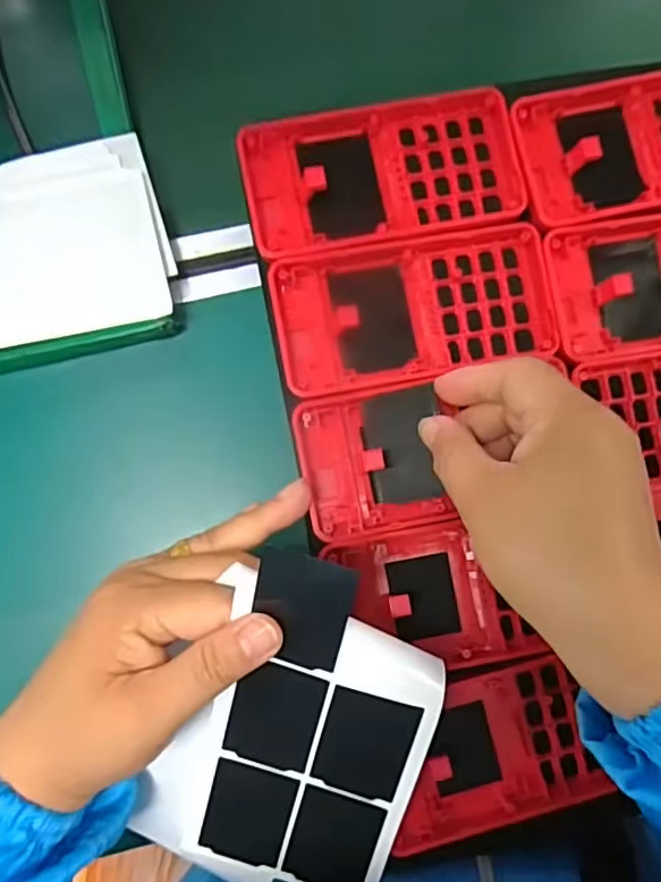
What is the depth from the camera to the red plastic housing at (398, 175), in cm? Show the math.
Edge pixels: (244, 195), (515, 149)
Actual span parallel to the image plane ≈ 12.4 cm
Apparent span = √((515 - 244)² + (195 - 149)²) = 275 px
Focal length ≈ 640 px
Depth = focal length × actual span / apparent span = 640 × 12.4 / 275 = 28.9 cm
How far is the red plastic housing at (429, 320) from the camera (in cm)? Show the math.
Edge pixels: (275, 335), (547, 285)
Actual span parallel to the image plane ≈ 12.3 cm
Apparent span = √((547 - 275)² + (335 - 285)²) = 277 px
Depth = focal length × actual span / apparent span = 640 × 12.3 / 277 = 28.4 cm
